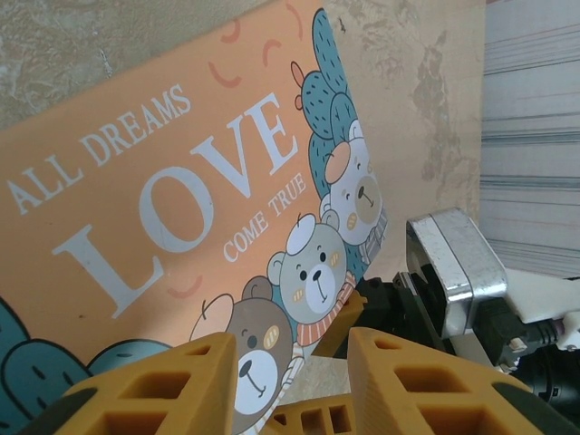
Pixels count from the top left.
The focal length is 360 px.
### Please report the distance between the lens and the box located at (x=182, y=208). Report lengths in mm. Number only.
105

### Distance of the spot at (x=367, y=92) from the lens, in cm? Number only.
30.1

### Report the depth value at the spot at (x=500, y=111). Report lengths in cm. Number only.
58.4

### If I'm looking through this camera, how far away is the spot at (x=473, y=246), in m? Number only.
0.137

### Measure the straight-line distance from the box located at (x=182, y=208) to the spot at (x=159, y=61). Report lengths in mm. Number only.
41

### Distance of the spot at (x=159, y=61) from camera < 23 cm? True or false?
True.

